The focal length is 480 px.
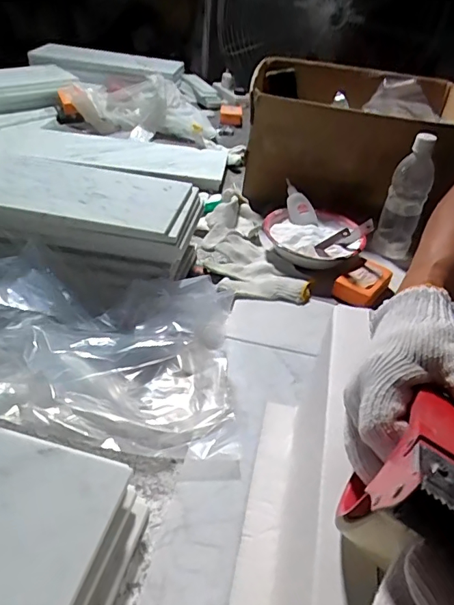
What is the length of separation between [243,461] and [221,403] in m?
0.079

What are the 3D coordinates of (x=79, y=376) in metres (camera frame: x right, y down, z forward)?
(-0.160, 0.080, 0.522)

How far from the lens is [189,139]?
3.708 feet

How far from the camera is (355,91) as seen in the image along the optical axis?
1037mm

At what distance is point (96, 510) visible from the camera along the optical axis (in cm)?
39.1

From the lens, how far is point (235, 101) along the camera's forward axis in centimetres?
137.3

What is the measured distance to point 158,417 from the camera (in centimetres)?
54.7

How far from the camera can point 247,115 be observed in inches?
49.74

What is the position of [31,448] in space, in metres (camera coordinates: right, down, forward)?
(-0.174, 0.130, 0.428)

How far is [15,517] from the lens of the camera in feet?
1.264

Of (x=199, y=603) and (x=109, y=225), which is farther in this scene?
(x=109, y=225)

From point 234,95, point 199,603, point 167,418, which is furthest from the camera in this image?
point 234,95

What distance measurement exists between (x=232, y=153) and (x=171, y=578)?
0.871 metres

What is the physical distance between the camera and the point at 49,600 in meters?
0.343

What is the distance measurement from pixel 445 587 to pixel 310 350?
18.24 inches

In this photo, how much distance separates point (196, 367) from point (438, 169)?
49.5cm

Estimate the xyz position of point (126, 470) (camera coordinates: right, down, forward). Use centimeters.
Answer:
(-8.9, 14.8, 42.3)

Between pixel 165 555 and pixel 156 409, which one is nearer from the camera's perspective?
pixel 165 555

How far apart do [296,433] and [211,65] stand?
1239mm

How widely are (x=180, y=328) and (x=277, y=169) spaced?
435 millimetres

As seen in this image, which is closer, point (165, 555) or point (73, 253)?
point (165, 555)

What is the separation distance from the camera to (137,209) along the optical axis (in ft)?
2.108

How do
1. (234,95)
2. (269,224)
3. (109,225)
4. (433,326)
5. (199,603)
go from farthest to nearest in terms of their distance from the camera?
1. (234,95)
2. (269,224)
3. (109,225)
4. (199,603)
5. (433,326)
